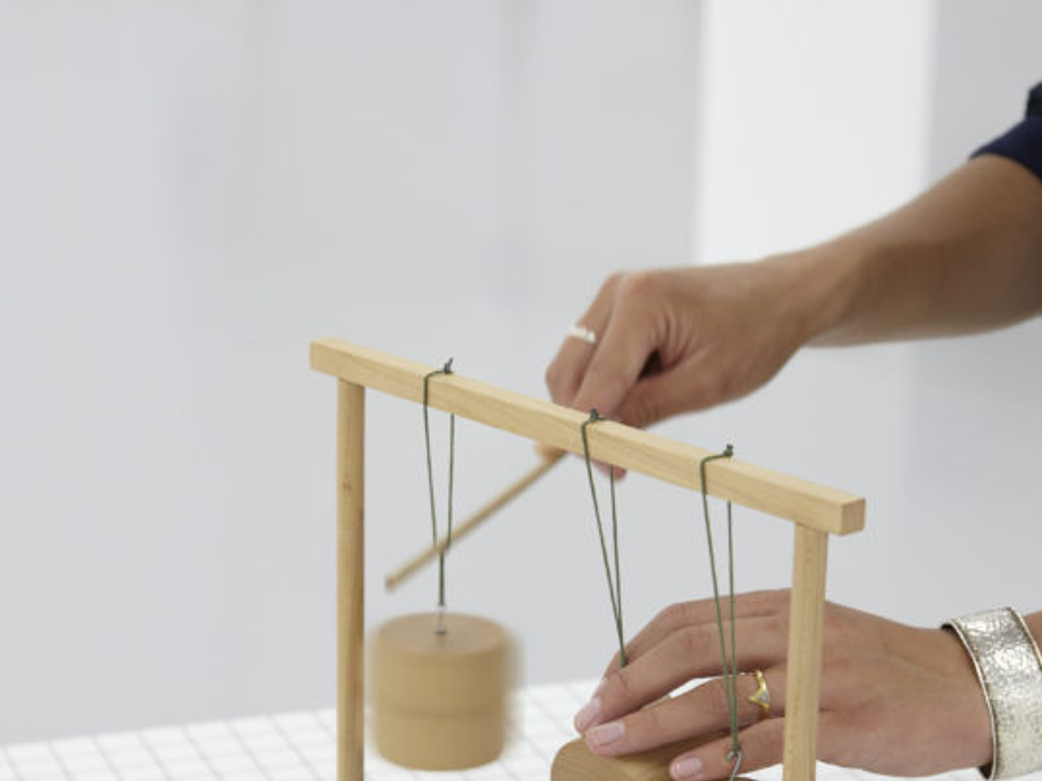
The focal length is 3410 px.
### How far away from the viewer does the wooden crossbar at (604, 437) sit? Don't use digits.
One hundred twenty-nine centimetres.

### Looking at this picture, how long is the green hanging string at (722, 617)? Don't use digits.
Twelve centimetres.

